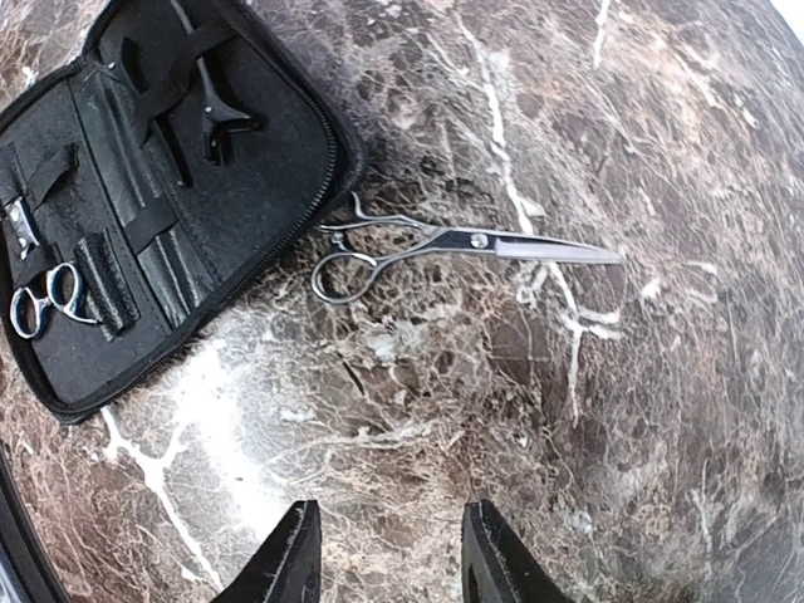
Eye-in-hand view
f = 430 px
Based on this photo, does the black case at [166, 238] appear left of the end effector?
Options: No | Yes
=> Yes
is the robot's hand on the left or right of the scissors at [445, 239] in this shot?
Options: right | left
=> left
